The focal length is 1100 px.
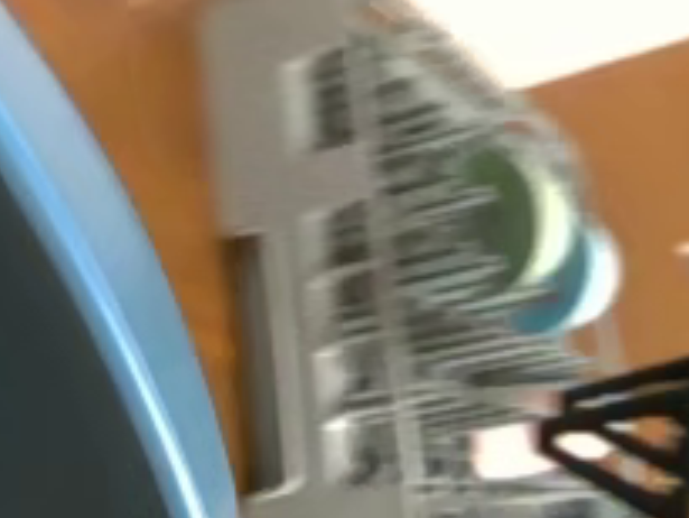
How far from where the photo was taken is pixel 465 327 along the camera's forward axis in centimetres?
81.5

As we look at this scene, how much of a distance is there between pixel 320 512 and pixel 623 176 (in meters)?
0.701

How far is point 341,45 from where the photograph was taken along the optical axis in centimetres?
63.3

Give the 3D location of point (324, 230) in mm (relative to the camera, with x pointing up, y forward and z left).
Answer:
(17, 621, 13)

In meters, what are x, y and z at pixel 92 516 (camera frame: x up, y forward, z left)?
(-0.025, 0.108, 0.025)

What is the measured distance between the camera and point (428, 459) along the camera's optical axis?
824 mm

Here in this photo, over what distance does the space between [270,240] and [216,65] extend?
120mm

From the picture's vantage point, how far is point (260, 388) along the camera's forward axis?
2.045 ft

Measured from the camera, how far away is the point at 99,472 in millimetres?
106

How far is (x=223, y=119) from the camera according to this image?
2.169 ft

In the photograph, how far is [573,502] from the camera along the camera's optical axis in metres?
1.013

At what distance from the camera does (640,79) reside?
3.896 ft

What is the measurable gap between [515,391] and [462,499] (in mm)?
103

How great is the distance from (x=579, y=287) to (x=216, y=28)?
40.6cm

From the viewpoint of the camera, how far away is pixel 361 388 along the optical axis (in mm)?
595

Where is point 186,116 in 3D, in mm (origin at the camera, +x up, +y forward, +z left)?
(86, 650, 96)
